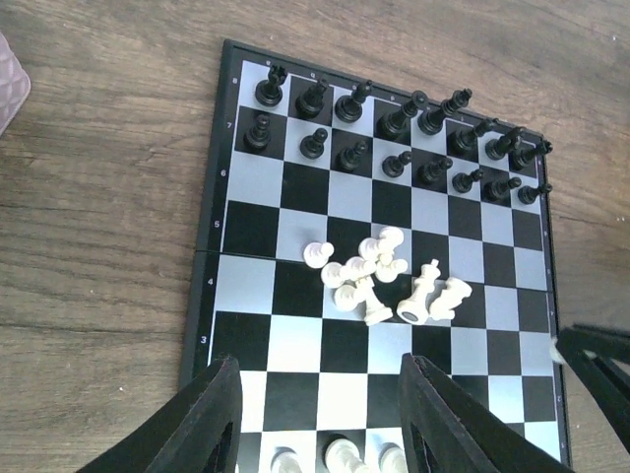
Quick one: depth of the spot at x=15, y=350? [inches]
7.6 in

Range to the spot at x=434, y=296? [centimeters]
26.4 cm

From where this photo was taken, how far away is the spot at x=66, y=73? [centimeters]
22.7 cm

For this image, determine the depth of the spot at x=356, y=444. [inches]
8.9 in

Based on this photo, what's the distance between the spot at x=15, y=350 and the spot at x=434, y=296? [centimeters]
24.4 cm

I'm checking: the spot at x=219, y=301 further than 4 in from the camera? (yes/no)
Yes

